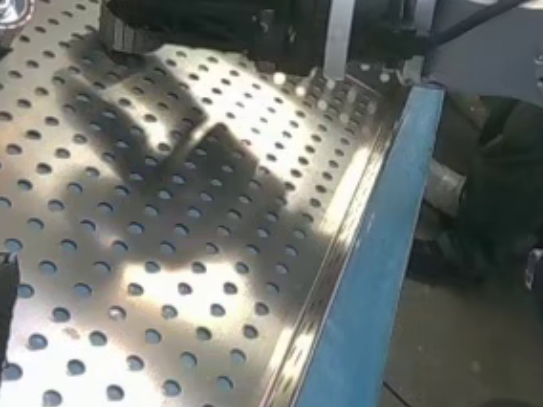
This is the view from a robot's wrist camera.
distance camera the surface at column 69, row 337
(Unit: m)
0.243 m
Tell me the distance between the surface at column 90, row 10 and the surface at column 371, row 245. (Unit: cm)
20.0 cm
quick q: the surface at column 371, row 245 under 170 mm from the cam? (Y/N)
N
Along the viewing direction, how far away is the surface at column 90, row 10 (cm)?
41.1 cm
